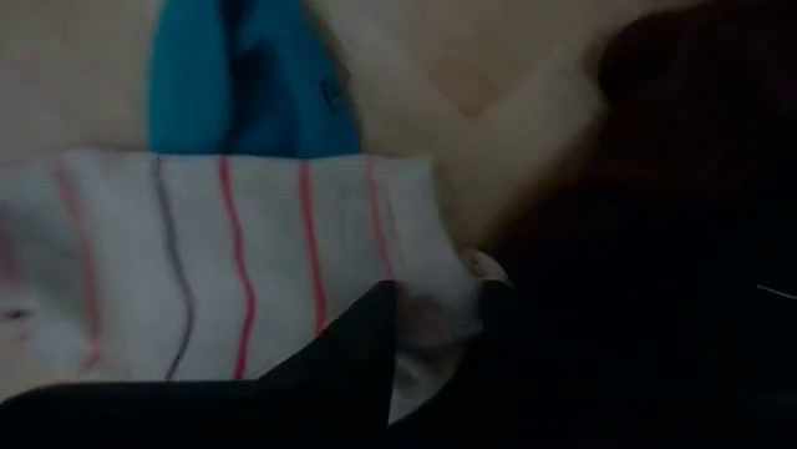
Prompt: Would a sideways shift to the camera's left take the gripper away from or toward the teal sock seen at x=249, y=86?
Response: Toward.

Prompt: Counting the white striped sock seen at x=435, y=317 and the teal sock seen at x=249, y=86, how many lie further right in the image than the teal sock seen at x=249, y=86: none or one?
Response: One.

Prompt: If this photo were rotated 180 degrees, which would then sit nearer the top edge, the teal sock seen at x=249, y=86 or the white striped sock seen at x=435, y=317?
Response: The white striped sock.

